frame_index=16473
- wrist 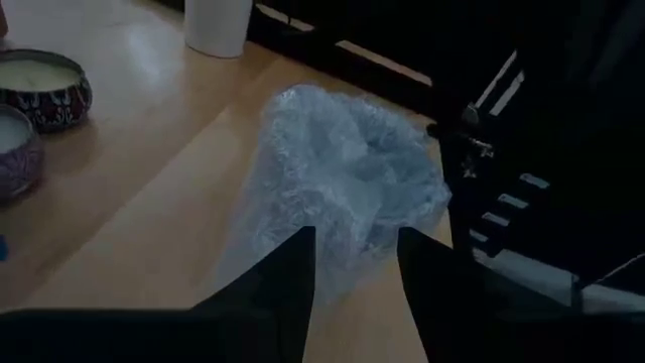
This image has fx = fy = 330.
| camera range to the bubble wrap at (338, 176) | 15.8 centimeters. |
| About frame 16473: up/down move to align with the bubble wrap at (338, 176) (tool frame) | Up: 0.5 centimeters. |
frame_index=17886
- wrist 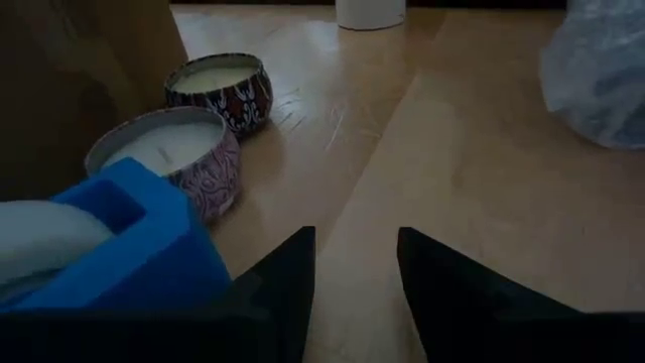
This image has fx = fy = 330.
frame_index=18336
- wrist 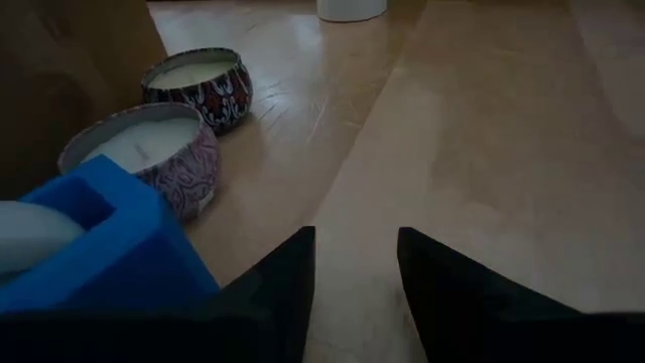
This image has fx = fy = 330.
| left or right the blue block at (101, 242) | Left. |
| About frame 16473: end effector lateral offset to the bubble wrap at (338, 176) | Left: 0.4 centimeters. |
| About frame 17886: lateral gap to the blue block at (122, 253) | Left: 5.8 centimeters. |
